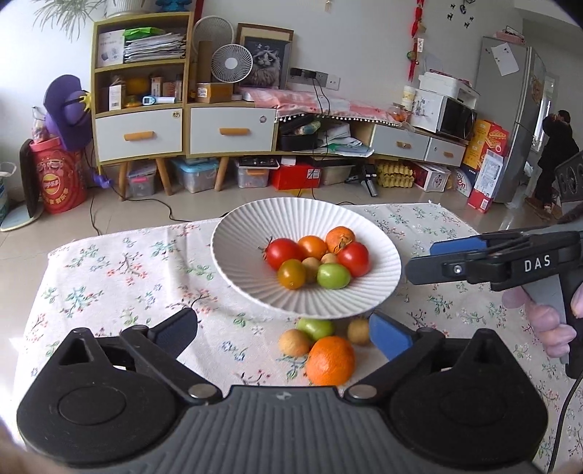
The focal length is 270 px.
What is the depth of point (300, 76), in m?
1.172
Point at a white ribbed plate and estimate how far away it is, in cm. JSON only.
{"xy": [246, 229], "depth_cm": 31.3}
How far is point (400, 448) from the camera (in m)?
0.037
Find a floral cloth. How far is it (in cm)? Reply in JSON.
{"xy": [106, 283], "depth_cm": 25.0}
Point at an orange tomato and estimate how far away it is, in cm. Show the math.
Pixel: (314, 247)
Opposite edges: (302, 237), (323, 255)
Apparent span = sqrt((323 - 302)^2 + (255 - 237)^2) = 28 px
Real span: about 3.1 cm
Distance from the camera = focal length * real span / apparent span = 270 * 3.1 / 28 = 29.9 cm
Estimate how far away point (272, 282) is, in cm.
26.3
